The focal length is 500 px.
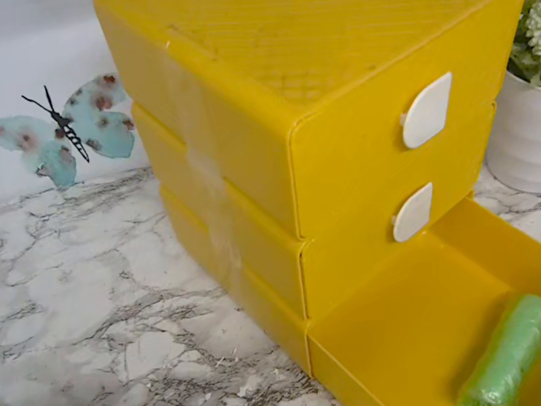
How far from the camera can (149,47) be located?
314 millimetres

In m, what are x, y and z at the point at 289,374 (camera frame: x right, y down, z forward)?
(0.016, 0.132, 0.390)

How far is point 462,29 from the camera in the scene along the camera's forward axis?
0.286 metres

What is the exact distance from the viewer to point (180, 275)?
1.573 ft

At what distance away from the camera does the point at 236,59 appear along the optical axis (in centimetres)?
27.6

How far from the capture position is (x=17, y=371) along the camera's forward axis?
0.424m

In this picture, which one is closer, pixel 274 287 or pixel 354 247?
pixel 354 247

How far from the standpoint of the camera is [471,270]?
434mm

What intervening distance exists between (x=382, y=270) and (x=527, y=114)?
17.1 centimetres

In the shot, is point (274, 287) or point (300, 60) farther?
point (274, 287)

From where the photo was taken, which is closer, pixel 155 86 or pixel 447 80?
pixel 447 80

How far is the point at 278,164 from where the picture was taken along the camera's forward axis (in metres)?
0.253

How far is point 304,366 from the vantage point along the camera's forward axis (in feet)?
1.231

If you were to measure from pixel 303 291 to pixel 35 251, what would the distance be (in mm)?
341

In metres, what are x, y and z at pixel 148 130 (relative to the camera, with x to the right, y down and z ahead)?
(-0.091, -0.047, 0.397)

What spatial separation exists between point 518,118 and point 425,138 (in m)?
0.183

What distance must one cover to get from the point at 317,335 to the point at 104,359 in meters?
0.185

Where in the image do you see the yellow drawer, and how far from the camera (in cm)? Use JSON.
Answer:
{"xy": [310, 48], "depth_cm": 27.6}
